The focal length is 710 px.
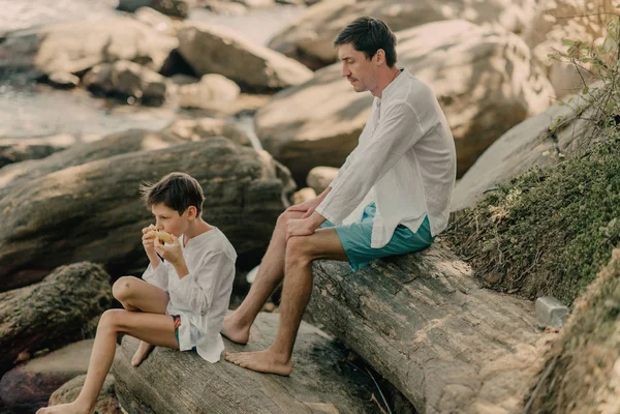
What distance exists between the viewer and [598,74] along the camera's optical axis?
4.38 metres

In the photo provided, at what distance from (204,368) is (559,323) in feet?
6.00

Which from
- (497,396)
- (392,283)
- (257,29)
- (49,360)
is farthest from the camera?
(257,29)

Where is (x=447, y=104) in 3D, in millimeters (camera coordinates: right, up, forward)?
(1524, 1136, 7883)

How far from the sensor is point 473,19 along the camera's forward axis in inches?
473

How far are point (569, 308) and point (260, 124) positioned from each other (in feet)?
20.2

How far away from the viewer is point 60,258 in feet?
20.1

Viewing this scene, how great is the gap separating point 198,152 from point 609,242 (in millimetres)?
3896

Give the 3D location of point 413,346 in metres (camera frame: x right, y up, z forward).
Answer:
(0.52, -0.70, 3.58)

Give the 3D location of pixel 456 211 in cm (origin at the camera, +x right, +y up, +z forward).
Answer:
(96, -3, 467)

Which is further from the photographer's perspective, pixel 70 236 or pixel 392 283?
pixel 70 236

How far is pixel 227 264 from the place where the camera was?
12.9 ft

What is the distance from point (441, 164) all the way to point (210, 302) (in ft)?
4.93

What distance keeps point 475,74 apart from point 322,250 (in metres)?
4.85

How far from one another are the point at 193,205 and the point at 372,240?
994 millimetres

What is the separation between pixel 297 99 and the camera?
926 centimetres

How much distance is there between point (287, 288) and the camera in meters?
3.85

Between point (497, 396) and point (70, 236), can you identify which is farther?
point (70, 236)

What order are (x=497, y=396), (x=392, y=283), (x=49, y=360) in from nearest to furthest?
(x=497, y=396)
(x=392, y=283)
(x=49, y=360)

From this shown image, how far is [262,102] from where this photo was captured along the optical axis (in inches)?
489

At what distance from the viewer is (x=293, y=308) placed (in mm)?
3840

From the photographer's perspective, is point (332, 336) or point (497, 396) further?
point (332, 336)

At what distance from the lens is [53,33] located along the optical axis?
13.1m
